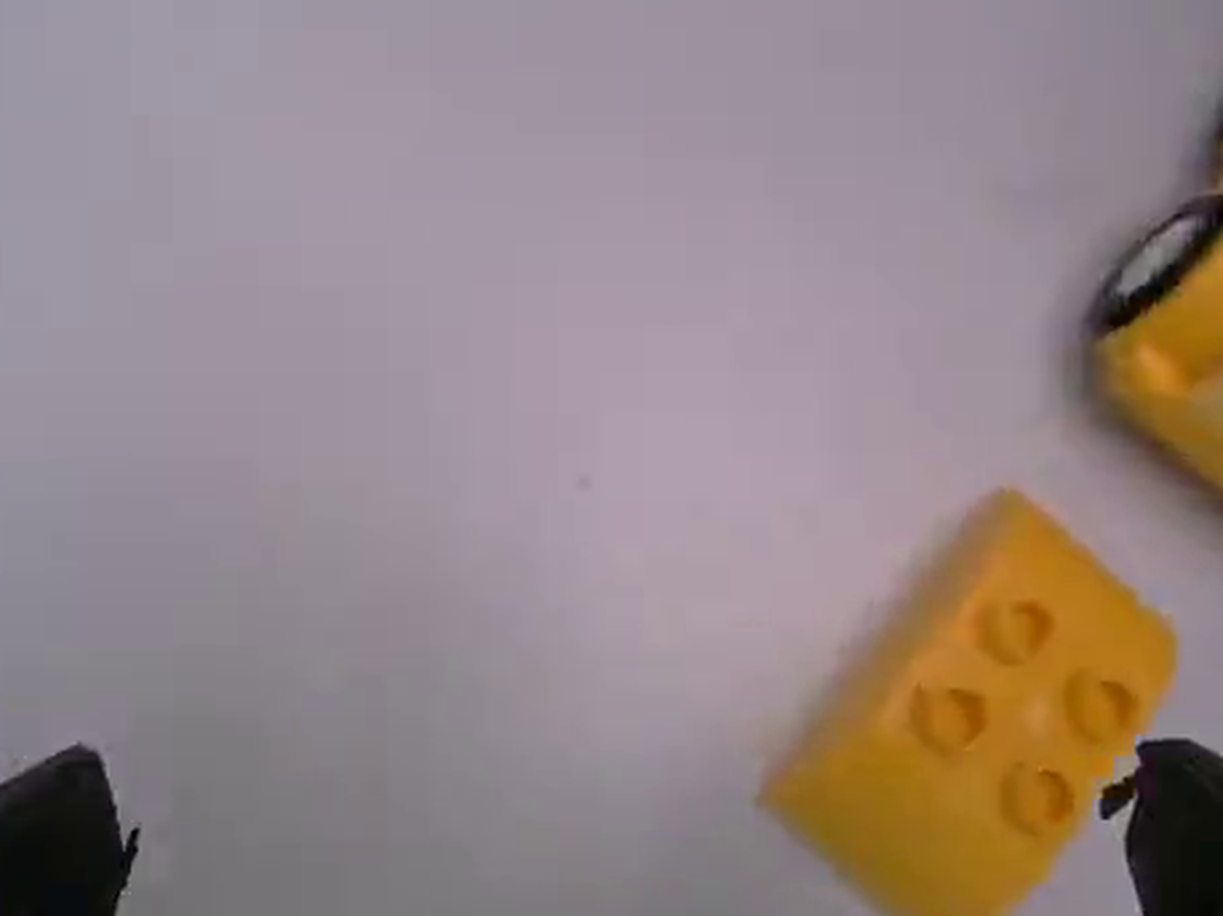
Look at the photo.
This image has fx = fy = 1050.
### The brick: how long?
Around 6.0 cm.

